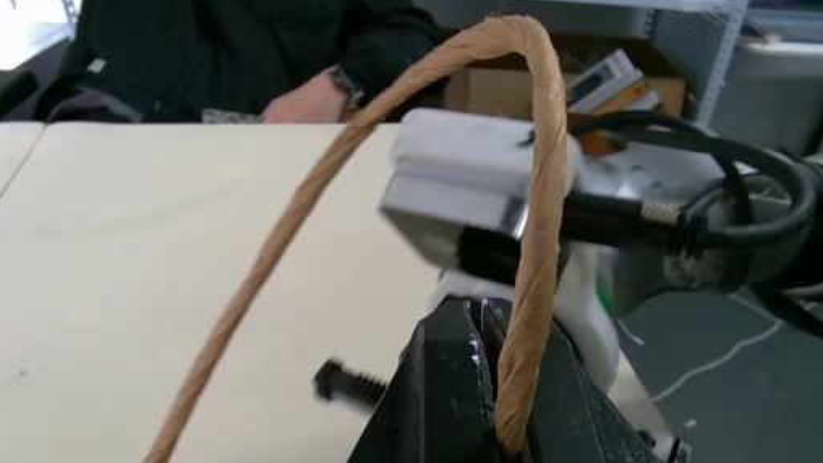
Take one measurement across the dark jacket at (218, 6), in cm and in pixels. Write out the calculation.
Real span ≈ 48.0 cm
Edge pixels: (83, 6), (413, 6)
Apparent span = 413 − 83 = 330 px
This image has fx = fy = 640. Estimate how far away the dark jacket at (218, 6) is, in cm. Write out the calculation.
Distance from the camera = focal length × real span ÷ apparent span = 640 × 48.0 ÷ 330 = 93.1 cm
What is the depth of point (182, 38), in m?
0.86
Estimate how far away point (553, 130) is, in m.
0.06
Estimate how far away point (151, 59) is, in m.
0.85
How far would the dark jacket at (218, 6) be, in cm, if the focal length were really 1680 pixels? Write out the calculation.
Distance from the camera = focal length × real span ÷ apparent span = 1680 × 48.0 ÷ 330 = 244.4 cm
